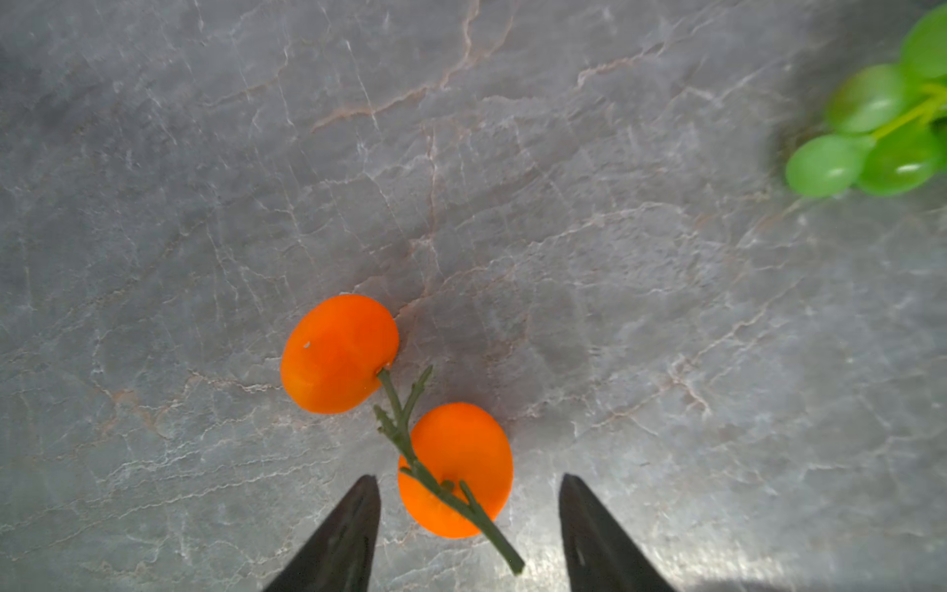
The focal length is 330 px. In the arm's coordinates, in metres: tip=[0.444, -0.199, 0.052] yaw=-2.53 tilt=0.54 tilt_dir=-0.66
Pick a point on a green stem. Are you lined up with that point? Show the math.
Green stem: at (439, 488)
Going straight down, the gripper lands at: (476, 467)
Offset right in the image ≈ -0.011 m
Offset up in the image ≈ -0.003 m
Image right, in the arm's axes = (cos(yaw), sin(yaw)) = (cos(-2.53), sin(-2.53)) = (-0.819, -0.574)
Image up, in the arm's axes = (-sin(yaw), cos(yaw)) = (0.574, -0.819)
Move = offset right × image right + offset up × image up = -0.011 × (-0.819, -0.574) + (-0.003) × (0.574, -0.819) = (0.007, 0.009) m
Goal = tip + move = (0.444, -0.199) + (0.007, 0.009) = (0.451, -0.190) m
Distance to move = √(0.007² + 0.009²) = 0.011 m
Lined up (within 0.02 m)? 0.011 < 0.02, so yes
